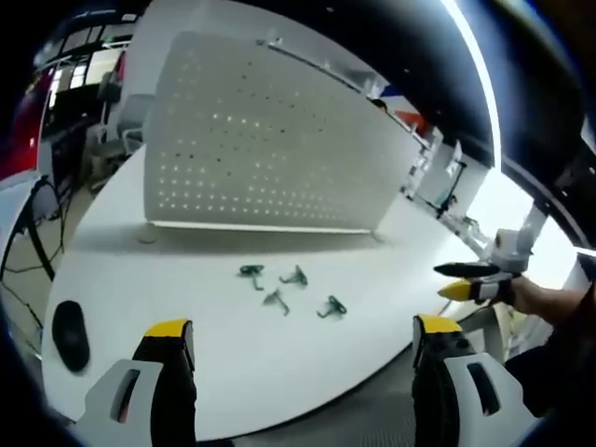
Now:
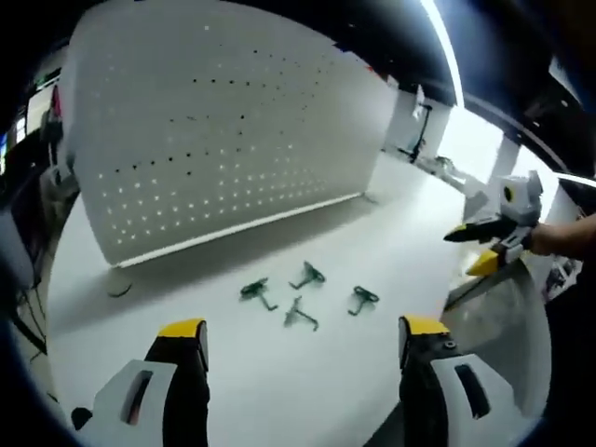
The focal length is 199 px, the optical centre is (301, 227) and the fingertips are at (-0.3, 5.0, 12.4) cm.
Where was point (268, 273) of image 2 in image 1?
[266, 264]
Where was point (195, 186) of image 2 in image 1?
[231, 185]
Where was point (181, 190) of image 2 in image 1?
[219, 184]
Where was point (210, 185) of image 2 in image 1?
[242, 188]
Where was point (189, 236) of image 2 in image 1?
[215, 221]
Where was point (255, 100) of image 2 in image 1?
[296, 122]
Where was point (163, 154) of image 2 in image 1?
[214, 152]
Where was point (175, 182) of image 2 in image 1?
[217, 176]
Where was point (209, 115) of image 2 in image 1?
[255, 127]
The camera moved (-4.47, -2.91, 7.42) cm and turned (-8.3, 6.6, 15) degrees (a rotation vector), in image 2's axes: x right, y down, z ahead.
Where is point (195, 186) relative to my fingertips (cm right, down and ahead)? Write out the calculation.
In image 1: (231, 185)
Lens distortion: too large to triangulate
Depth by eye: about 25.3 cm
Right of the camera: about -15.4 cm
Down from the camera: about -6.0 cm
Offset = (right, down, depth) - fingertips = (-15.4, -6.0, 25.3) - (-0.3, 5.0, 12.4) = (-15.1, -11.0, 12.9) cm
Would closing now pinch that exact spot? no
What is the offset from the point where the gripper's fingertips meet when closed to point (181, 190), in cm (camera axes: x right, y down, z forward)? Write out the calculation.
In image 1: (219, 184)
Lens distortion: too large to triangulate
Depth by eye: about 24.0 cm
Right of the camera: about -17.0 cm
Down from the camera: about -5.3 cm
Offset = (right, down, depth) - fingertips = (-17.0, -5.3, 24.0) - (-0.3, 5.0, 12.4) = (-16.7, -10.3, 11.6) cm
Would closing now pinch that exact spot? no
